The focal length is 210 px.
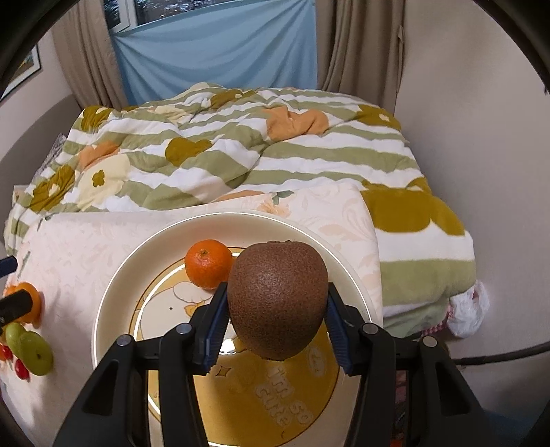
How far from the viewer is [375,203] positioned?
34.7cm

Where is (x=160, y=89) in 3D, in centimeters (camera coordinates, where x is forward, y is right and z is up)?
(103.6, -79.6, 100.6)

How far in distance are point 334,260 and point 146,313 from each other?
152 mm

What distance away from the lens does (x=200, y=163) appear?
44.1cm

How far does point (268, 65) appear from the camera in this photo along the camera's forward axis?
0.963m

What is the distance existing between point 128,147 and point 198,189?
53.8 cm

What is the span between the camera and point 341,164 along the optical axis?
52.1cm

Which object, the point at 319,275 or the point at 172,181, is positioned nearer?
the point at 319,275

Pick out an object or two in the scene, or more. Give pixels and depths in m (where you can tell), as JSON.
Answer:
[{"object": "cream plate", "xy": [113, 282], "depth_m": 0.128}, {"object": "small mandarin", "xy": [207, 262], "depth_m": 0.137}, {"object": "brown kiwi", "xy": [278, 302], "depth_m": 0.089}, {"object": "dark cable", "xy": [498, 357]}]

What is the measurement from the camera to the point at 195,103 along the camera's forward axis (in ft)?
2.558

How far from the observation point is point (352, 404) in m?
0.087

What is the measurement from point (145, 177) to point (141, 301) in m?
0.540

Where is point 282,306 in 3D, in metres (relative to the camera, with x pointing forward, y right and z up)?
(0.089, 0.003, -0.031)

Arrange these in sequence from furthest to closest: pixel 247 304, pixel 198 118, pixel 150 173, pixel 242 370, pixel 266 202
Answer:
pixel 198 118 > pixel 150 173 > pixel 266 202 > pixel 242 370 > pixel 247 304

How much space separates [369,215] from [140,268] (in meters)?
0.206

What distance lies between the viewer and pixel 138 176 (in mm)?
548

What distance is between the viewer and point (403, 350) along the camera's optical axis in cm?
6.2

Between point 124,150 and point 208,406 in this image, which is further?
point 124,150
